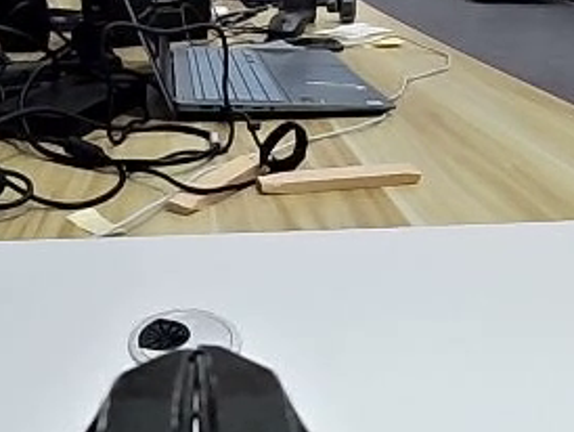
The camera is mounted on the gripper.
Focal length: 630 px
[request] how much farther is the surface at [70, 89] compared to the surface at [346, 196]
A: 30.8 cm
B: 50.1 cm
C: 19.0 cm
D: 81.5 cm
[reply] C
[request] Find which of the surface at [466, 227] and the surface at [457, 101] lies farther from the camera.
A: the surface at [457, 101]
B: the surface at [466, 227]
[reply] A
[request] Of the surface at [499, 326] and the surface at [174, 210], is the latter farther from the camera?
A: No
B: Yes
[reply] B
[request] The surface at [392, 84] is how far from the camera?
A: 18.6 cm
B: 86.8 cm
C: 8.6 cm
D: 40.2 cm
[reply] B
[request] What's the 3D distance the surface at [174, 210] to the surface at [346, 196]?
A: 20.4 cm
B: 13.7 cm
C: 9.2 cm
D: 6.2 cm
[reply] B
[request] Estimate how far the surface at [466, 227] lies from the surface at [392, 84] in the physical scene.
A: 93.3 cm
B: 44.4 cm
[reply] B
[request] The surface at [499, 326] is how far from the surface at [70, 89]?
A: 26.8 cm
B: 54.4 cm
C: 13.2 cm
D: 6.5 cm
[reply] B
